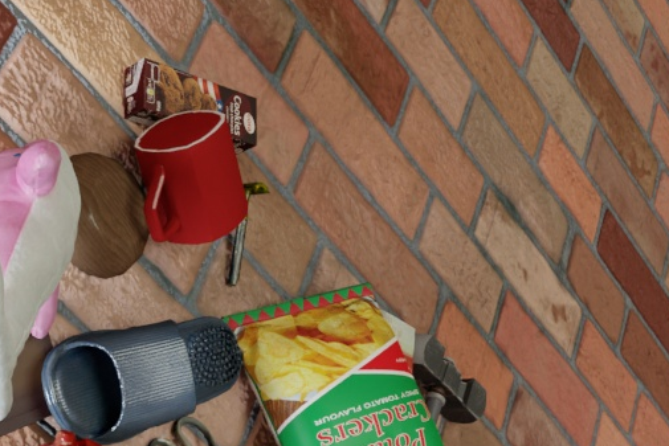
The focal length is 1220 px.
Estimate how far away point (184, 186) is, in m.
1.078
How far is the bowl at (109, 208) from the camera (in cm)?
110.2
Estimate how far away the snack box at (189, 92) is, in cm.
118.4
